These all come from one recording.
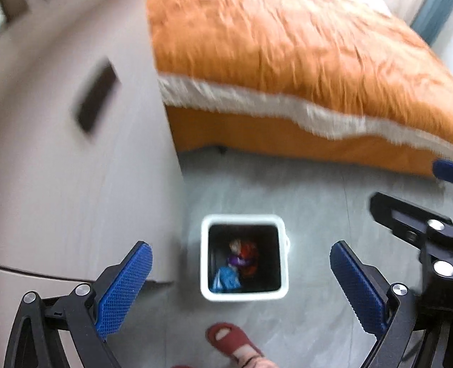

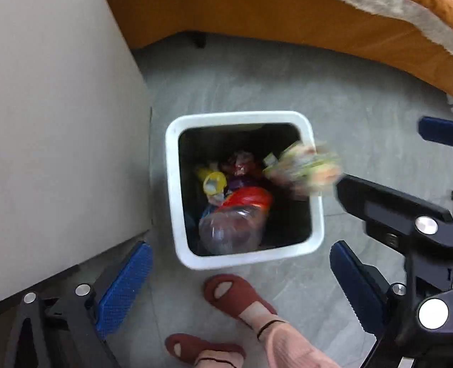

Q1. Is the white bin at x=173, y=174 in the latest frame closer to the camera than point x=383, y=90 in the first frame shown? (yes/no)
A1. Yes

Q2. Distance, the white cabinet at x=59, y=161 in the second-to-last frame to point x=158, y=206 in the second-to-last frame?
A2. 12.3 inches

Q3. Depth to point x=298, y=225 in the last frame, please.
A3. 13.5 inches

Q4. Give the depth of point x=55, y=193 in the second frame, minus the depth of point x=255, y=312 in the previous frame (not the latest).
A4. -21.4 inches

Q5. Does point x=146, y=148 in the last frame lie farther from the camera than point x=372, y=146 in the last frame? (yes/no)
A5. No

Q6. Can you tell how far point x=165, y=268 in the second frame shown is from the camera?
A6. 21.8 inches

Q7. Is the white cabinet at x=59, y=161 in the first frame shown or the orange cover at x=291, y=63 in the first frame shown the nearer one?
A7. The white cabinet

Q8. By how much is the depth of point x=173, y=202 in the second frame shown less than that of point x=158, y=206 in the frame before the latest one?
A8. 6.3 inches

